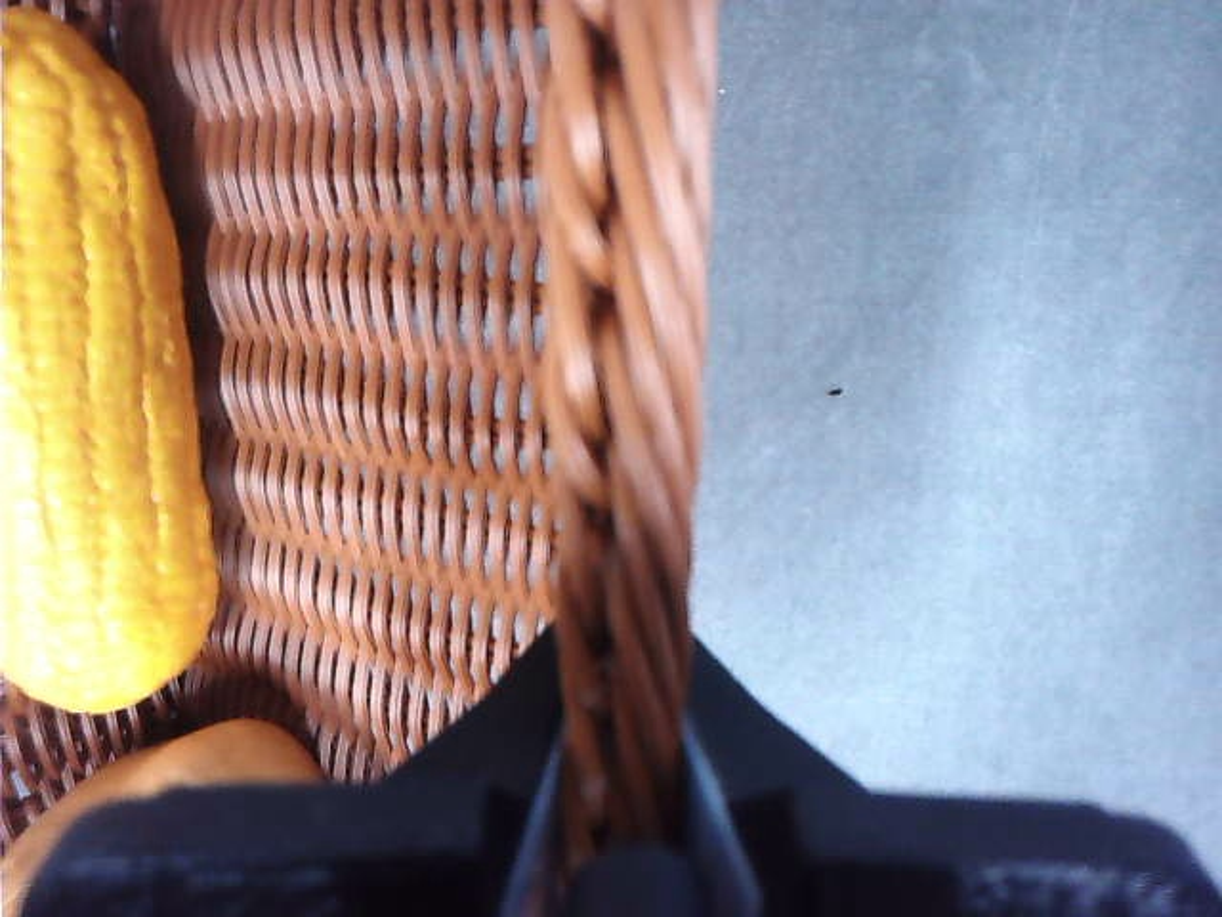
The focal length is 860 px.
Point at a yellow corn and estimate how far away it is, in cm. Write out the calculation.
Pixel: (98, 384)
Endpoints: (109, 67), (109, 711)
Size in the image = 711 − 67 = 644 px
Actual size ≈ 14.3 cm
Depth = focal length × actual size / size in the image = 860 × 14.3 / 644 = 19.1 cm
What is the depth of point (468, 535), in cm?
17.6
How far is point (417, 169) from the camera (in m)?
0.170
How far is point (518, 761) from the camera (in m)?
0.084
